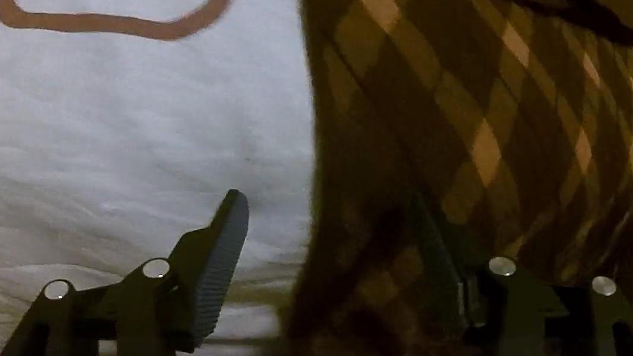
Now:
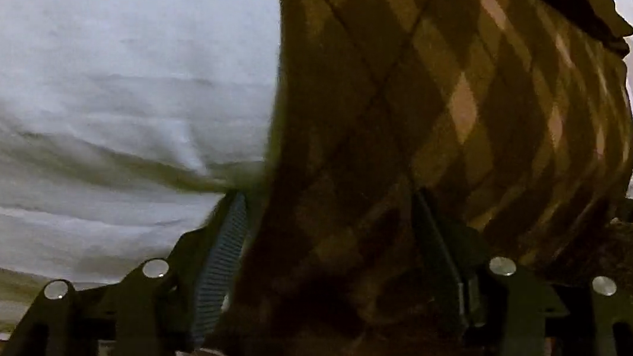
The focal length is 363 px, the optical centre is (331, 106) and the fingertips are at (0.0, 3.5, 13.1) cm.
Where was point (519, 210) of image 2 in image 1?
[551, 233]
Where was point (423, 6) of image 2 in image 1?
[444, 60]
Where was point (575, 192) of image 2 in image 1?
[611, 206]
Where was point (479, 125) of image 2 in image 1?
[503, 165]
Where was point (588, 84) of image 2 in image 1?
[618, 98]
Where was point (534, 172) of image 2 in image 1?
[562, 199]
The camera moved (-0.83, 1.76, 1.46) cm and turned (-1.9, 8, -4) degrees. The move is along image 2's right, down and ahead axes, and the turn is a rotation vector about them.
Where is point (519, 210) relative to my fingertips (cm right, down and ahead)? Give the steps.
Same point in image 1: (551, 233)
Lens distortion: too large to triangulate
Depth ≈ 16.5 cm
Right of the camera ≈ 9.8 cm
Down from the camera ≈ 5.4 cm
Offset = (right, down, depth) - fingertips = (9.8, 5.4, 16.5) - (0.0, 3.5, 13.1) = (9.8, 1.9, 3.4) cm
Would closing now pinch that exact spot? no
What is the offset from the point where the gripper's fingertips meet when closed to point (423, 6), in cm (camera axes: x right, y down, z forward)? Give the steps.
Same point in image 1: (444, 60)
Lens distortion: small
With the camera's turn undone = (444, 60) rotated by (1.9, -8, 4) degrees = (394, 55)
Parallax in y = 55 - 6 = 49 px
Pixels from centre = 55 - 106 = -51 px
Depth = (focal length × move down - pixels from centre × move ahead) / parallax = (363 × 1.76 - (-51) × 1.46) / 49 = (638.88 - (-74.46)) / 49 = 713.34 / 49 = 14.6 cm
Right of the camera ≈ 3.9 cm
Down from the camera ≈ -4.2 cm
Offset = (right, down, depth) - fingertips = (3.9, -4.2, 14.6) - (0.0, 3.5, 13.1) = (3.9, -7.7, 1.5) cm
Would closing now pinch that exact spot? no
